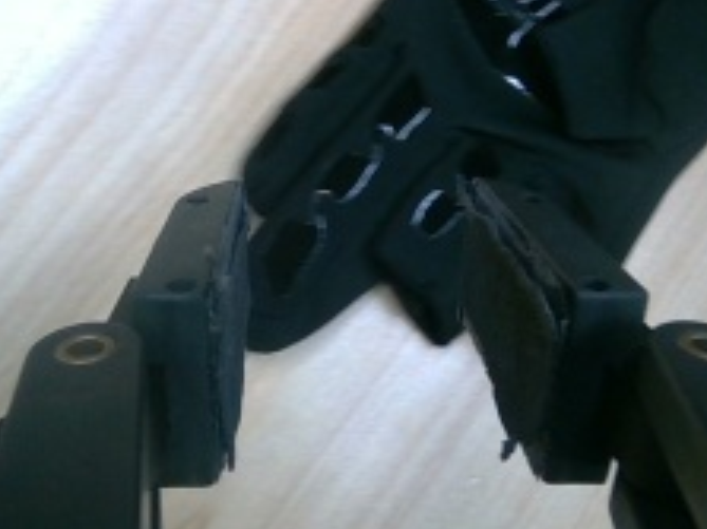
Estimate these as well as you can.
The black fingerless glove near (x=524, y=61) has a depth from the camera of 0.187 m.
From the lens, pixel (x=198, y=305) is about 0.077 m away.
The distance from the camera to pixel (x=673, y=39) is 0.203 m.
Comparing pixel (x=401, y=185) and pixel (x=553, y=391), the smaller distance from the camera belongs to pixel (x=553, y=391).
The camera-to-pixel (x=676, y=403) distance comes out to 0.069 m.
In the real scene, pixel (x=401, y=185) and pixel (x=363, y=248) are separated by 0.019 m, point to point.
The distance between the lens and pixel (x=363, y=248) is 0.169 m.
